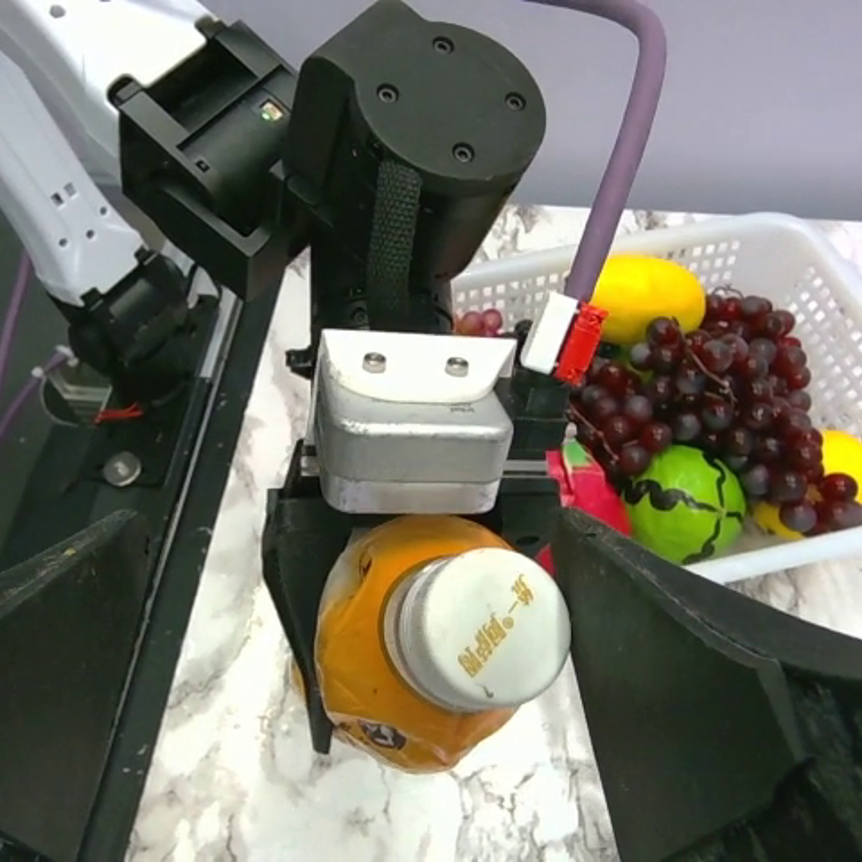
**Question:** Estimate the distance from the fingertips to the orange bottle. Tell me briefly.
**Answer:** 0.032 metres from the fingertips.

